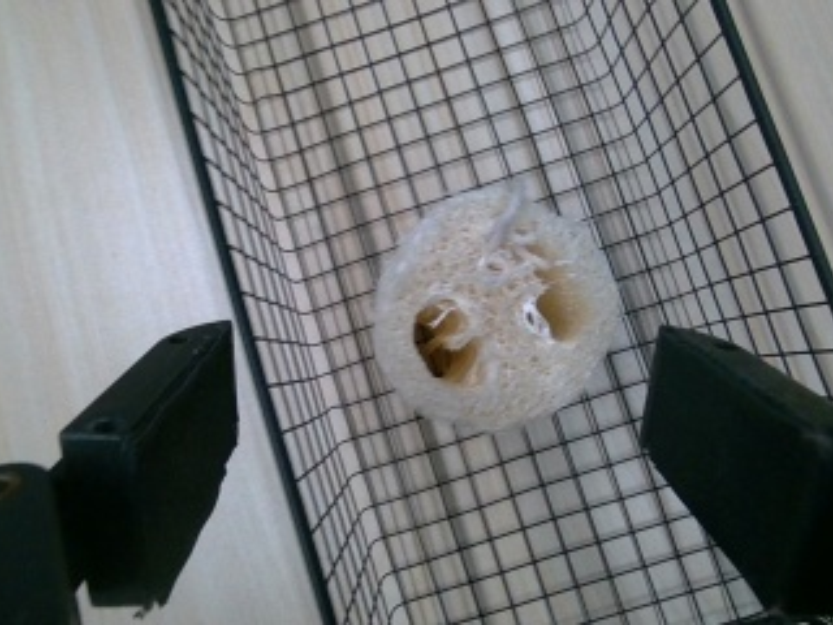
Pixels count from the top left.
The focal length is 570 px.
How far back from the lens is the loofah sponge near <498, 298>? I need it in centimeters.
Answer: 14.2
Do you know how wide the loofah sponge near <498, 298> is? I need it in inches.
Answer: 2.3
